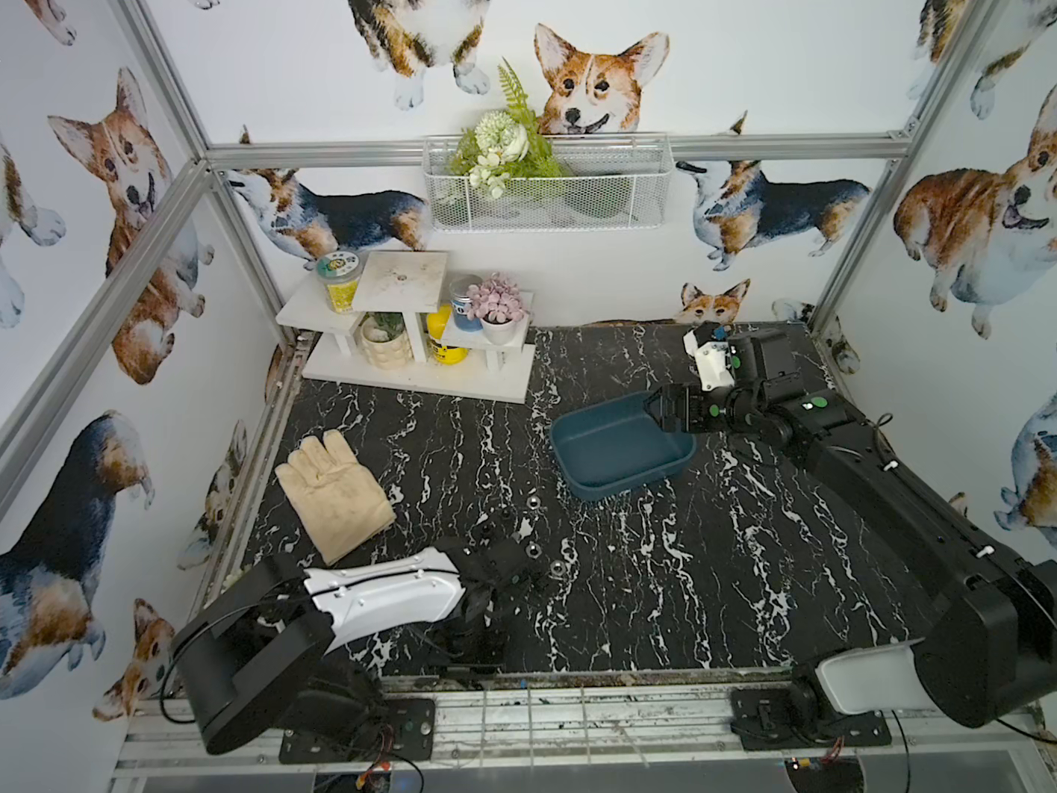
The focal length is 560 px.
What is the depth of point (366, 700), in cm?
64.1
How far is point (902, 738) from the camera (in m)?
0.73
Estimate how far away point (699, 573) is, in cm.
89.5
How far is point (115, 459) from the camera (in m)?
0.73
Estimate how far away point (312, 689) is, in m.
0.53
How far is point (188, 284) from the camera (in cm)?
90.4
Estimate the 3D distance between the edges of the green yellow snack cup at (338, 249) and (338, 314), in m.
0.12
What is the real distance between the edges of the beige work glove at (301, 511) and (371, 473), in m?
0.13
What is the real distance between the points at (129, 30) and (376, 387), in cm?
66.5
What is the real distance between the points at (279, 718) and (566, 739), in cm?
43.3
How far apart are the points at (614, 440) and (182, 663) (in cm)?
75.8
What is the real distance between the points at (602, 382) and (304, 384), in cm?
61.7
